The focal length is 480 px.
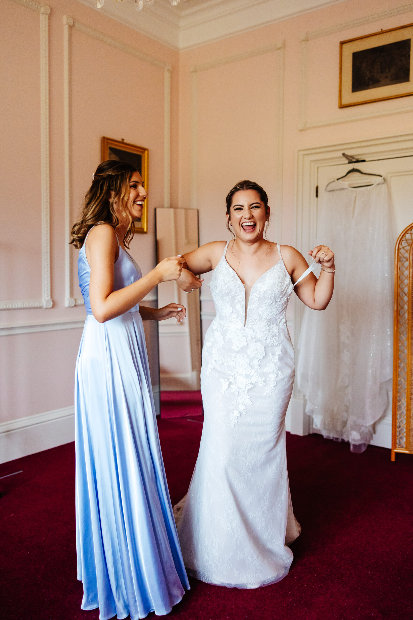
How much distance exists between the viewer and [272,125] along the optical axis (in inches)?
173

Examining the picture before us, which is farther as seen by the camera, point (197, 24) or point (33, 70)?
point (197, 24)

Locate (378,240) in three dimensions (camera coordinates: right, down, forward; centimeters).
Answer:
(134, -54, 373)

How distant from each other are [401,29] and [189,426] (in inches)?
146

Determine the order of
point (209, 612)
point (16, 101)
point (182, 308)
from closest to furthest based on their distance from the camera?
point (209, 612)
point (182, 308)
point (16, 101)

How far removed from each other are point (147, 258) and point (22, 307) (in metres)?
1.50

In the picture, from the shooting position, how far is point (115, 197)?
201cm

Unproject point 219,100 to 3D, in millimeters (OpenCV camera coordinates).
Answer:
(130, -2077, 4754)

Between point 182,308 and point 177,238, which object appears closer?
point 182,308

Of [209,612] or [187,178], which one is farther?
[187,178]

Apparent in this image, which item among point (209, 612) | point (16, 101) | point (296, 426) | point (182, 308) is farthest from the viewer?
point (296, 426)

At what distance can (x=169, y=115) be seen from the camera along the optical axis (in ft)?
16.1

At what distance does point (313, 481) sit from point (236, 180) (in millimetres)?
2867

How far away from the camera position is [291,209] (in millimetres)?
4324

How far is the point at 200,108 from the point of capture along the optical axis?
4914 mm

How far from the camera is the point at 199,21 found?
4762mm

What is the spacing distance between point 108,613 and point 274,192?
3549 mm

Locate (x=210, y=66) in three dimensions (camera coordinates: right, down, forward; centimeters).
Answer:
(4, -243, 479)

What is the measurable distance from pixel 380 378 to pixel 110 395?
2.59 metres

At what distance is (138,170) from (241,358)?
2.96 meters

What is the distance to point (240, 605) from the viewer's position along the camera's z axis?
2.05m

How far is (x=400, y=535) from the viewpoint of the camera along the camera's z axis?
2.62m

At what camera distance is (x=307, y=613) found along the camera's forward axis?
2.01 meters
